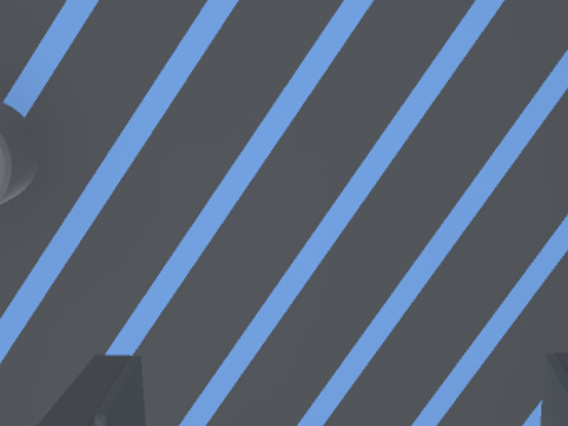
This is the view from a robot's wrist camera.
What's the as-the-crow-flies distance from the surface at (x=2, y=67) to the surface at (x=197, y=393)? ~0.117 m.
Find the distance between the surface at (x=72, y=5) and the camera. ~0.189 m.
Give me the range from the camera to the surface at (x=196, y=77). ~0.193 m.
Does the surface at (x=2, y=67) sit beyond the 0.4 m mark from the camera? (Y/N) N.
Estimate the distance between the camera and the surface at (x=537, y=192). ~0.200 m.
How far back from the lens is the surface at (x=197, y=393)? ~0.221 m.
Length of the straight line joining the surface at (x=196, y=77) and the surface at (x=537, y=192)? ~0.113 m.
